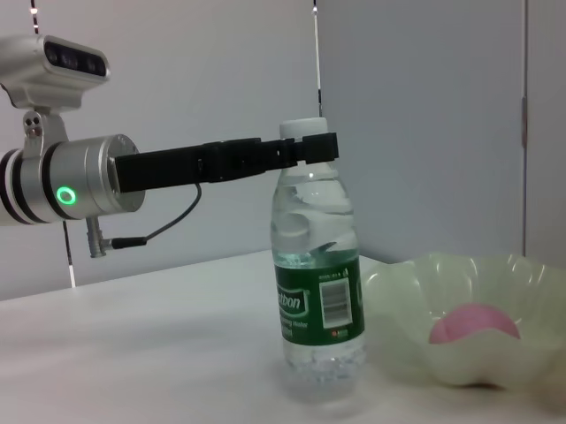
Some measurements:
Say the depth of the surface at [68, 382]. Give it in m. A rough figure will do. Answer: 0.45 m
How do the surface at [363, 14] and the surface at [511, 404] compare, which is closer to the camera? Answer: The surface at [511, 404]
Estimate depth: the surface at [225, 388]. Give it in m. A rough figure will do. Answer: 0.43 m
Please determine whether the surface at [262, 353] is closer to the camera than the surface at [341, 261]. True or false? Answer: False
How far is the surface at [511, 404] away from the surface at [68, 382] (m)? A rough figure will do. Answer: 0.35 m
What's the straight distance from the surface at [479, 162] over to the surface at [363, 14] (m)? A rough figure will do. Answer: 0.28 m
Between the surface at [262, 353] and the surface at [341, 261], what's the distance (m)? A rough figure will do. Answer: 0.15 m
